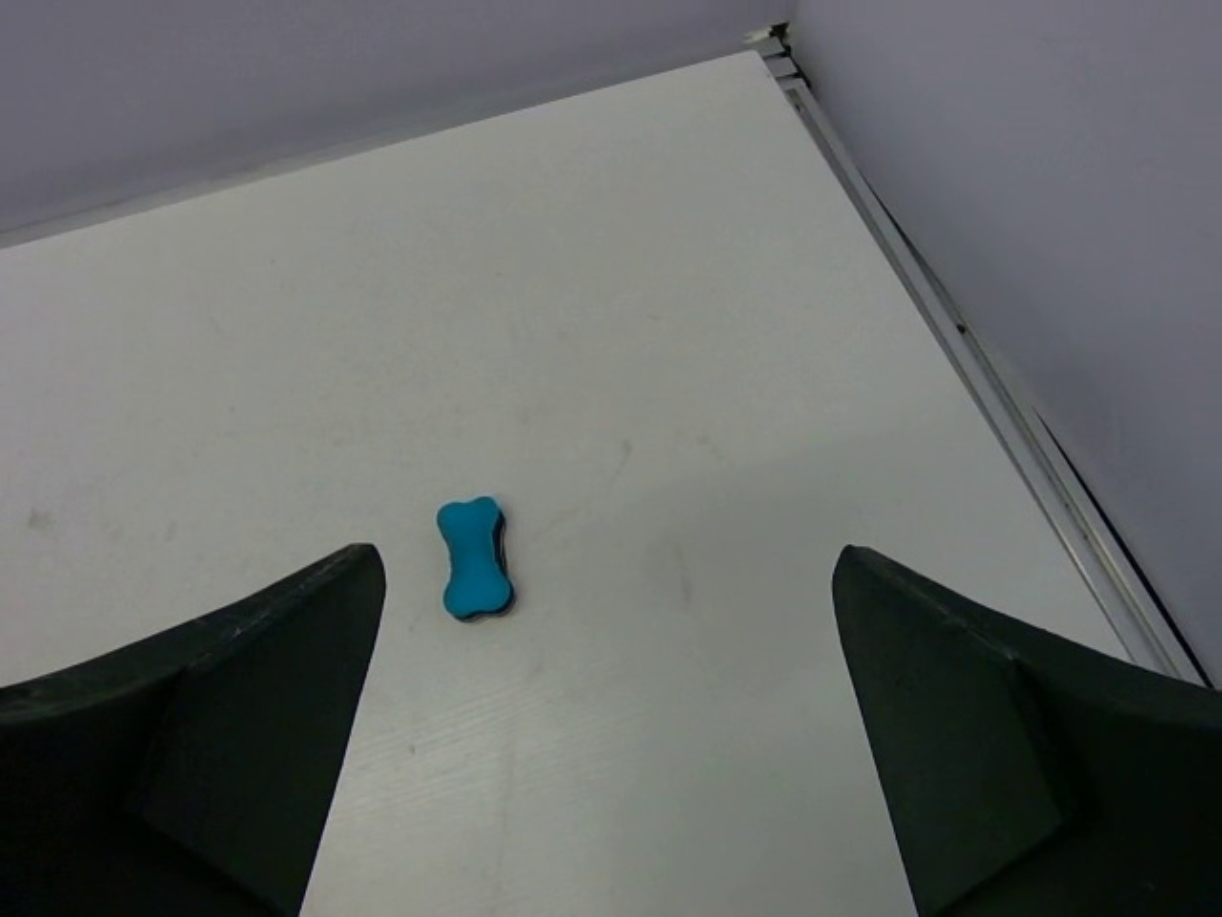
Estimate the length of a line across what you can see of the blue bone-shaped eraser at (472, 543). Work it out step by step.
Actual span ~ 6.9 cm
Edges: (467, 502), (481, 616)
Span in the image = sqrt((481 - 467)**2 + (616 - 502)**2) = 115 px
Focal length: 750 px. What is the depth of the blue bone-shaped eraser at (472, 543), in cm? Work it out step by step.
Distance from the camera = focal length * actual span / span in the image = 750 * 6.9 / 115 = 45.0 cm
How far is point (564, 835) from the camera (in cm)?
39.4
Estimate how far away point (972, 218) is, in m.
0.528
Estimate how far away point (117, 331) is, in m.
0.551
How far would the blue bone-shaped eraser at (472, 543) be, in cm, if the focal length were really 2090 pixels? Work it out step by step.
Distance from the camera = focal length * actual span / span in the image = 2090 * 6.9 / 115 = 125.4 cm
